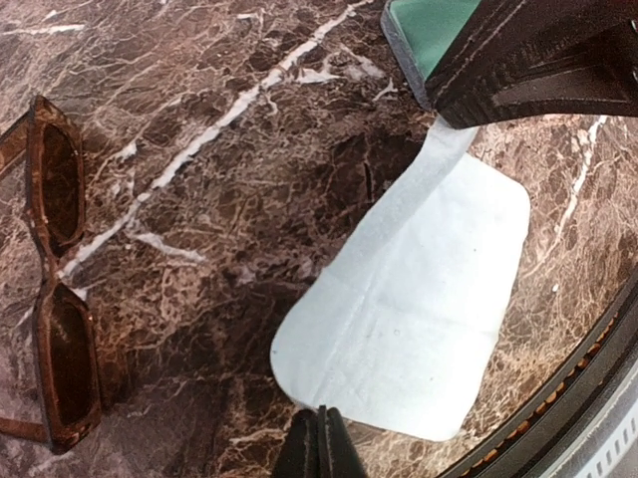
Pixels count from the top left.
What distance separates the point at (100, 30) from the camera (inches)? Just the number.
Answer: 5.8
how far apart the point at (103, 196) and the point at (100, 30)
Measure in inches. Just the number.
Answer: 4.2
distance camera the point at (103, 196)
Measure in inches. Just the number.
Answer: 5.5
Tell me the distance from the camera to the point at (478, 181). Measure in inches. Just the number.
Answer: 6.1
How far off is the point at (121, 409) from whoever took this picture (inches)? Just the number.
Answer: 5.1
